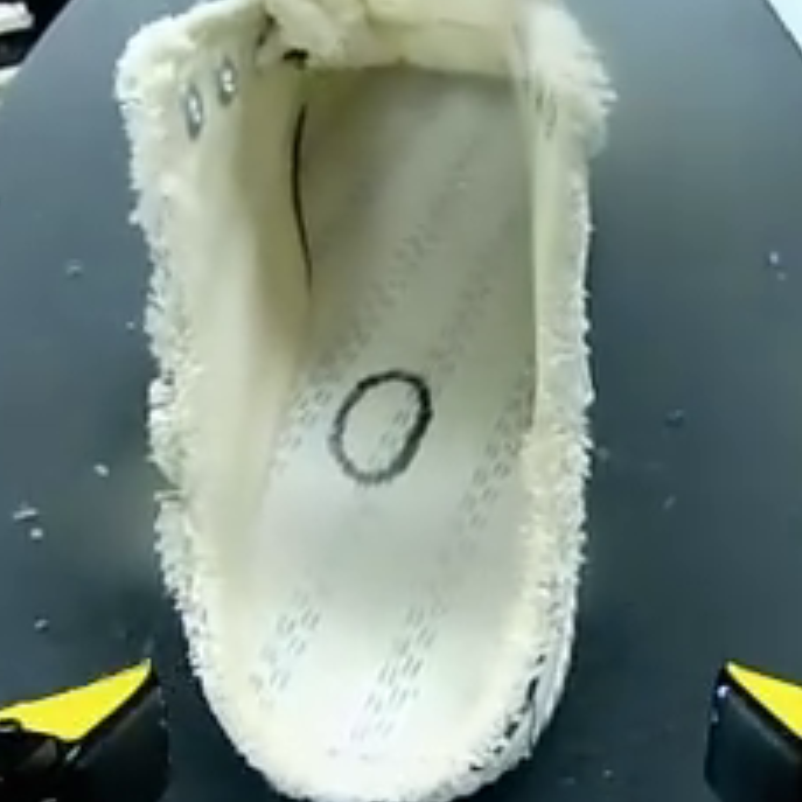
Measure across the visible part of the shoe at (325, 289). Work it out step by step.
Physical size ≈ 7.5 cm
Opposite edges: (148, 305), (585, 268)
Size in the image = √((585 - 148)² + (305 - 268)²) = 439 px
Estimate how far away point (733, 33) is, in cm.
30.0
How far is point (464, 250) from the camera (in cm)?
21.2
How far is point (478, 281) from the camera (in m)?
0.20
